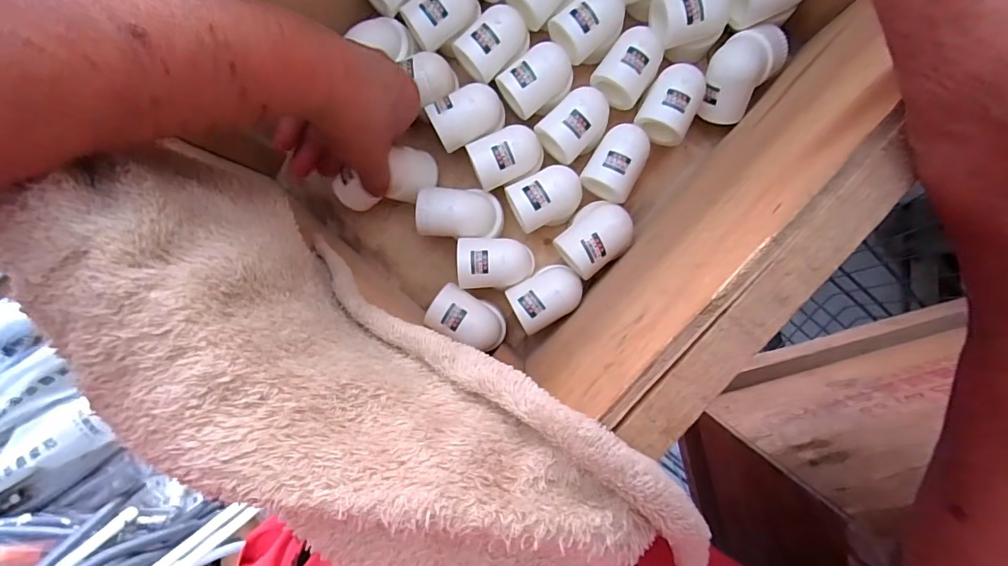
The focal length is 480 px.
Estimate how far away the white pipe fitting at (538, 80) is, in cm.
34.0
